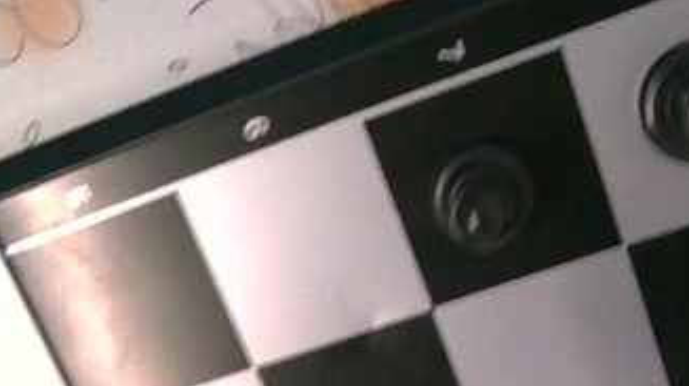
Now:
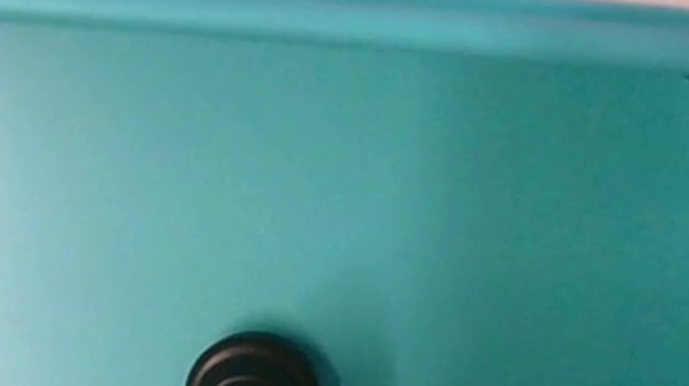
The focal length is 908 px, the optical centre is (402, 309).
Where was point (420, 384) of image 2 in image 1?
out of view
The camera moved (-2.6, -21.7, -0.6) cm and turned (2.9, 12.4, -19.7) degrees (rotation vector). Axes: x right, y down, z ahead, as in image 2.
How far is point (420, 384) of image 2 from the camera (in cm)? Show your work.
Same point in image 1: out of view, so can't triangulate
Estimated depth ≈ 10.9 cm
